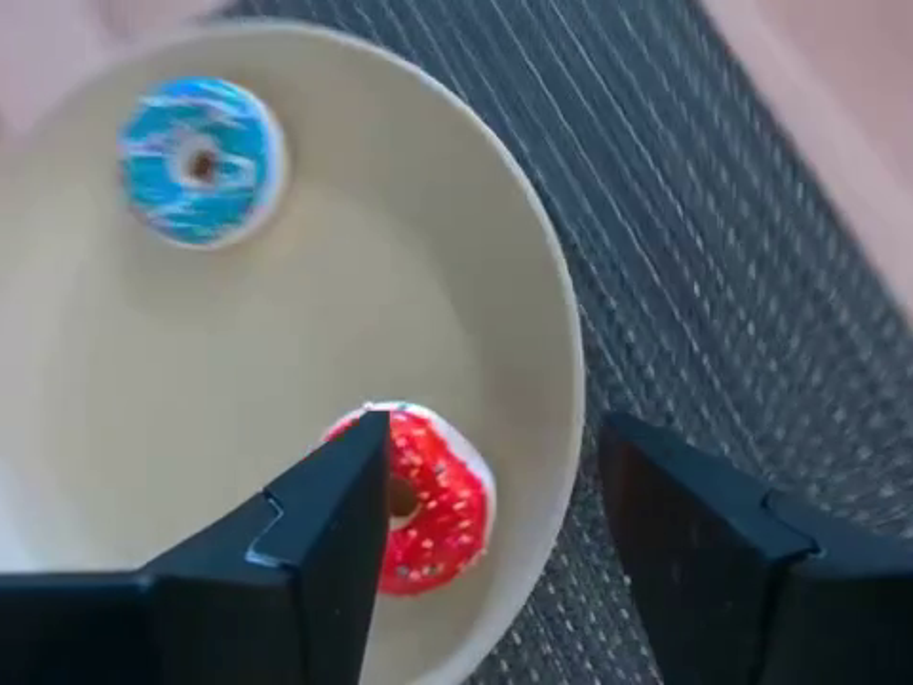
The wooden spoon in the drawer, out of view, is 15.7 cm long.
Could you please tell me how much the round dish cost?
Sorry, the photo doesn't show what the dish cost.
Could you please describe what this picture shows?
A close-up view from a gripper with two dark jaws shows a pale round dish holding two toy-like donuts, resting on a dark textured surface with pink items at the edges.
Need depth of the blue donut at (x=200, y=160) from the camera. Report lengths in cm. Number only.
17.6
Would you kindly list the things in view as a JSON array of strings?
["blue donut", "red donut", "pale round dish", "dark textured surface", "dark gripper jaws", "pink objects at the edges"]
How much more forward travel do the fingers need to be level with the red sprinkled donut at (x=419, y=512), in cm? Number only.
3.0
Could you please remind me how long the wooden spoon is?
It is 15.7 cm long.
